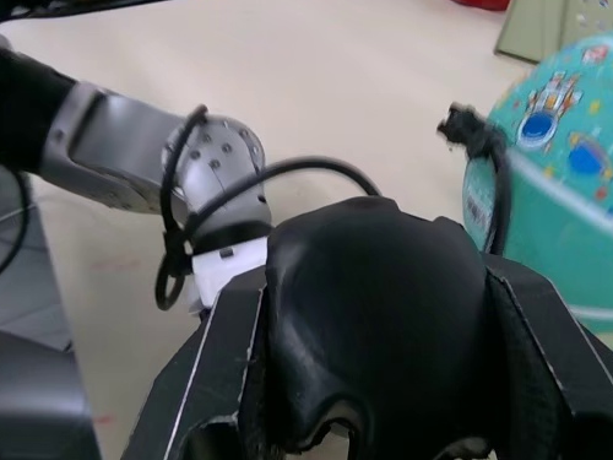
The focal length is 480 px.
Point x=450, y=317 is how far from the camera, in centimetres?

~6.7 cm

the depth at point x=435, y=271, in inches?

~2.8 in

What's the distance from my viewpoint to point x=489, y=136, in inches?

~8.7 in

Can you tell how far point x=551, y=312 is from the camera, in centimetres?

~6.6 cm

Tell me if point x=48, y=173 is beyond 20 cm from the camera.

yep

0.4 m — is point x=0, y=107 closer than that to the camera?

yep

